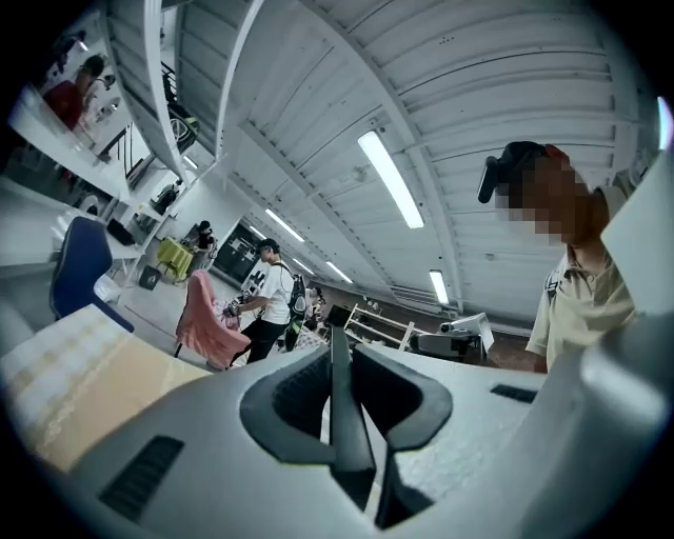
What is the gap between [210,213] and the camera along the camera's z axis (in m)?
3.99

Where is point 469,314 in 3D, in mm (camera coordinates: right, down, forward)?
(3311, 1191, 3317)

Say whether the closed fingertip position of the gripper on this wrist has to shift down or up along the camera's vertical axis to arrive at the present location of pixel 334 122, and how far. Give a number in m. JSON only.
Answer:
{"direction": "up", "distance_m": 1.741}

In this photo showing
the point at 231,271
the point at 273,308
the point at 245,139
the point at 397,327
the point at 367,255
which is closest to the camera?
the point at 273,308

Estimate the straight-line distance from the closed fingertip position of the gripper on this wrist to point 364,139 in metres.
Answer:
1.63

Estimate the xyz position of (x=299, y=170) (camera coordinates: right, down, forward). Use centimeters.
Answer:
(-67.6, -168.1, 245.1)

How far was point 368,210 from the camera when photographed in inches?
101.68

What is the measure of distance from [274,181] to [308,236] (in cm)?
195.7

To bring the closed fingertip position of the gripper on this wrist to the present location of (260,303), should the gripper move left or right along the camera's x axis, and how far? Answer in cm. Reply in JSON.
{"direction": "left", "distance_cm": 73.4}

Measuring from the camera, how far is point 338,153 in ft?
6.07

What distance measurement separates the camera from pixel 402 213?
174.2 centimetres

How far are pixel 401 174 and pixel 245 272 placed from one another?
563.3cm

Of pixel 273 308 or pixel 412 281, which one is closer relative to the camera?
pixel 273 308

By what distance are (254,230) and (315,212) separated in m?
3.02

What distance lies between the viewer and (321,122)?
1537mm

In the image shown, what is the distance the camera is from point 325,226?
3743 mm

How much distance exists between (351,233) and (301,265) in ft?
8.82

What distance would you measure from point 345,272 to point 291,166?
3599 mm

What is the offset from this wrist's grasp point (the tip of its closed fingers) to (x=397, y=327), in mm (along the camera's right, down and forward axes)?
(1715, 1728, 4266)

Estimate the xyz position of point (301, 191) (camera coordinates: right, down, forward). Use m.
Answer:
(-0.657, -1.354, 2.617)

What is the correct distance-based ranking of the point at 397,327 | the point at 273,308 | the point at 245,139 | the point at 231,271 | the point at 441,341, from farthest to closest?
the point at 231,271, the point at 397,327, the point at 245,139, the point at 273,308, the point at 441,341

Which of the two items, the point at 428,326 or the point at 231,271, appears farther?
the point at 231,271

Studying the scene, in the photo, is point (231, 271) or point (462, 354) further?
point (231, 271)

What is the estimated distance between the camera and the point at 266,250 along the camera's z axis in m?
1.52

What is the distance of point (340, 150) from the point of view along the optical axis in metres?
1.79

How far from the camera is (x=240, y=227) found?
4.97m

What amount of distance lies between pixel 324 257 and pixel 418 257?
3061 millimetres
